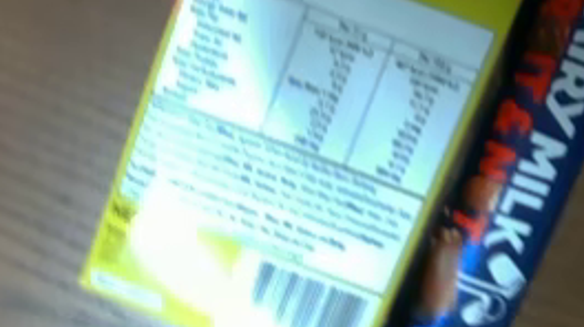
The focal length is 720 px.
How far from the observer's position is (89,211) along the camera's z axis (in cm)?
22.0

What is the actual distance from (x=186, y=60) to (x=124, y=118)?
0.04 metres

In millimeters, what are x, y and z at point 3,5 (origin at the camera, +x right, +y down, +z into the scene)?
(-84, -46, 208)

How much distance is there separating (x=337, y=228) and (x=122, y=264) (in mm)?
58

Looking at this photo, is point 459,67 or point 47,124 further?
point 47,124

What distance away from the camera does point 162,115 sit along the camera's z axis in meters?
0.18

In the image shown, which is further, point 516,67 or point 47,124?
point 47,124

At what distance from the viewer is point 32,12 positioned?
20.8cm

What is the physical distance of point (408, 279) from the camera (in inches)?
7.62

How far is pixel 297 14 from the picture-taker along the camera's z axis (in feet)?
0.58

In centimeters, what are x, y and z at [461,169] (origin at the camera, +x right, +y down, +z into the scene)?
(4.4, 0.1, 18.7)

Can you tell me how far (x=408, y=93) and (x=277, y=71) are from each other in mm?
33

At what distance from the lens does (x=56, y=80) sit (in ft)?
0.69

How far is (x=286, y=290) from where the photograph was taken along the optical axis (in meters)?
0.19

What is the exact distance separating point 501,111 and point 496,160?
0.041ft

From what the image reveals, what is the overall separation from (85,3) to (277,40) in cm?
6.5

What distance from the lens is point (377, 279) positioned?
18.7 cm

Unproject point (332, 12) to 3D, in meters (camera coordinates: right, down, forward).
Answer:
(0.010, -0.037, 0.175)

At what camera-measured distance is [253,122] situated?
0.18 meters

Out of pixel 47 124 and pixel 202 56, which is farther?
pixel 47 124

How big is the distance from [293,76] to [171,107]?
1.26 inches
